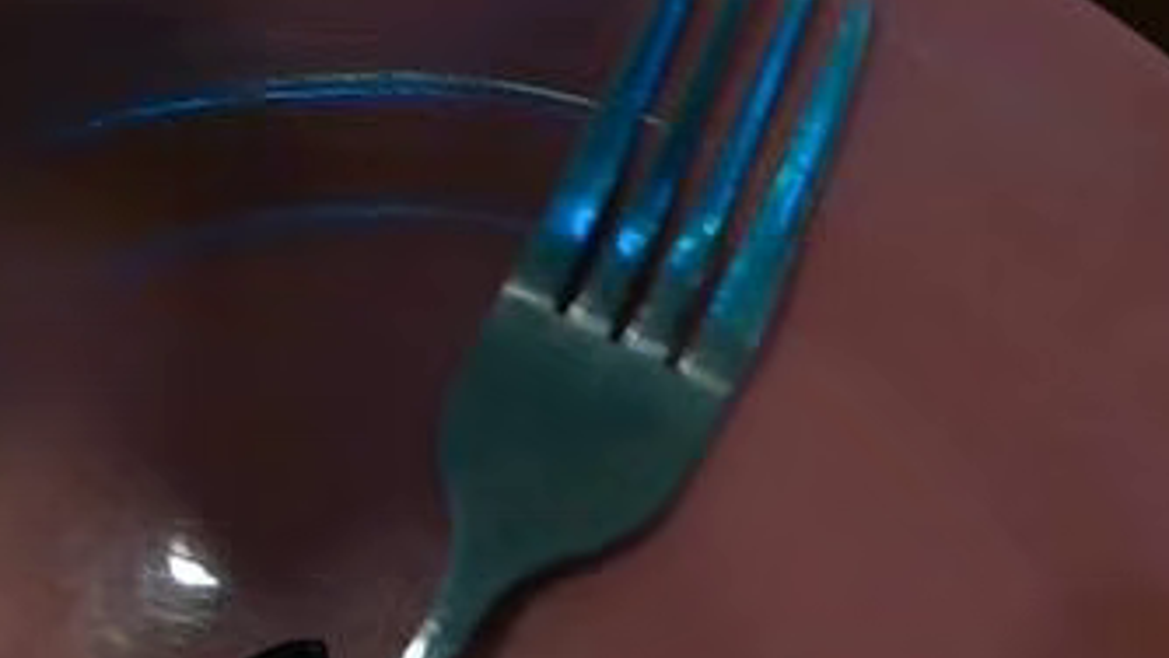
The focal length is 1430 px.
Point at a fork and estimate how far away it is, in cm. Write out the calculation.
Location: (614, 355)
Endpoints: (439, 446), (621, 543)
Span in the image = sqrt((621 - 439)^2 + (543 - 446)^2) = 206 px
Actual span: about 1.8 cm
Depth = focal length * actual span / span in the image = 1430 * 1.8 / 206 = 12.5 cm
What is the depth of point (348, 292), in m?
0.132
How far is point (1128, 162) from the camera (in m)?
0.125
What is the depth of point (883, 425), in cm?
13.0
